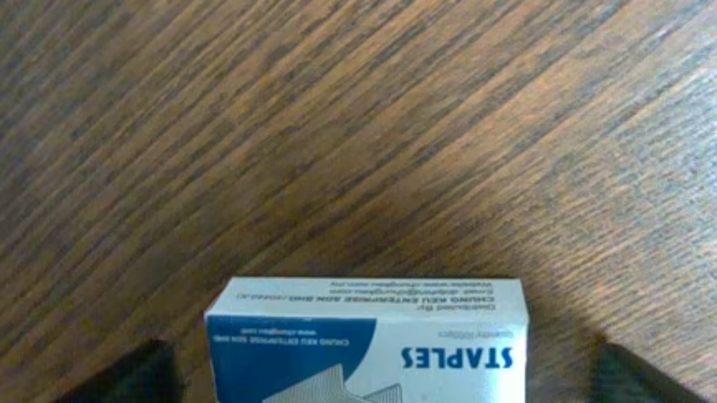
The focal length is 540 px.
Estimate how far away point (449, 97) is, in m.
0.085
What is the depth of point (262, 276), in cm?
9.9
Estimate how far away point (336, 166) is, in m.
0.091
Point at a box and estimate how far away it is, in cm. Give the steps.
Location: (370, 369)
Opposite edges: (214, 373), (524, 373)
Size in pixels = 524 − 214 = 310 px
Physical size ≈ 5.0 cm
Depth = focal length × physical size ÷ size in pixels = 540 × 5.0 ÷ 310 = 8.7 cm
